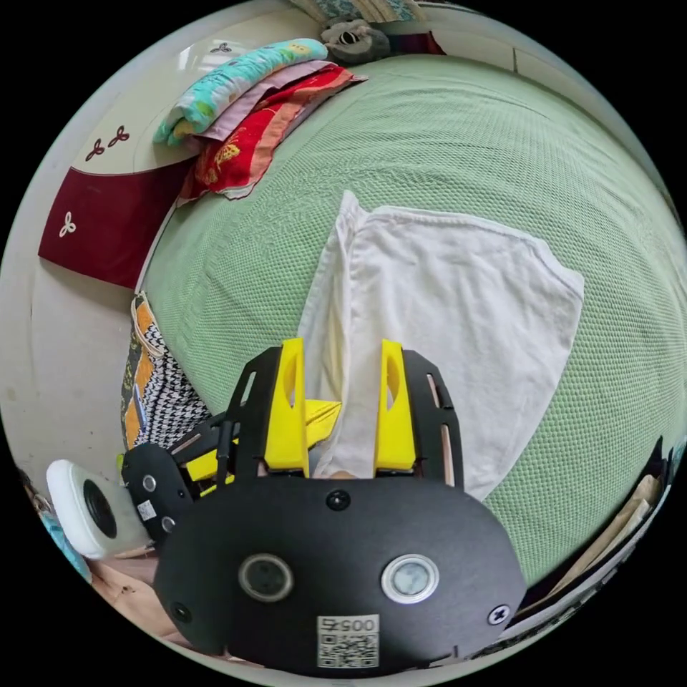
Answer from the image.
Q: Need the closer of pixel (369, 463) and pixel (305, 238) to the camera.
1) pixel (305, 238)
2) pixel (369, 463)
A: 2)
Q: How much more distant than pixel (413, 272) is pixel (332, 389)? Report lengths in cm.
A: 2.8 cm
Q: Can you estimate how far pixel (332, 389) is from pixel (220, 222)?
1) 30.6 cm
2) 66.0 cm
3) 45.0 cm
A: 3)
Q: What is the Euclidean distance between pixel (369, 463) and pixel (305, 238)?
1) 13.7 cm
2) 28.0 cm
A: 2)
